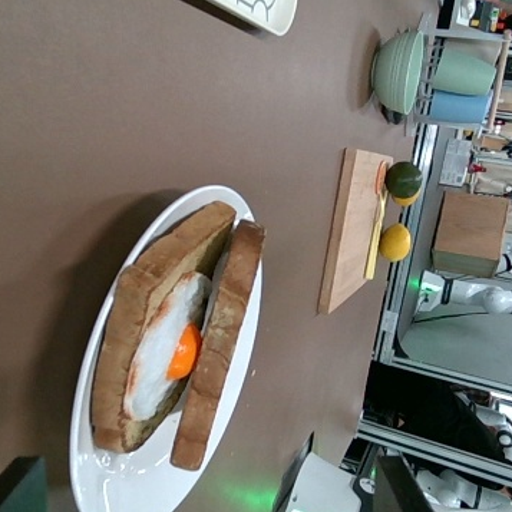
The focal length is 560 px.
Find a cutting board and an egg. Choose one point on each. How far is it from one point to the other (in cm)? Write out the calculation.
Cutting board: at (354, 204), depth ≈ 81.7 cm
Egg: at (164, 359), depth ≈ 29.1 cm
Gap across the image ≈ 24.1 cm
Depth gap = 81.7 − 29.1 = 52.6 cm
Distance = √(gap across the image² + depth gap²) = √(24.1² + 52.6²) = 57.9 cm
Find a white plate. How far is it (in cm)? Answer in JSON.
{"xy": [125, 494], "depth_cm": 33.9}
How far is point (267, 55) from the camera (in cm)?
45.4
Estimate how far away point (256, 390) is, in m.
0.613
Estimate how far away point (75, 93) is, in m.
0.257
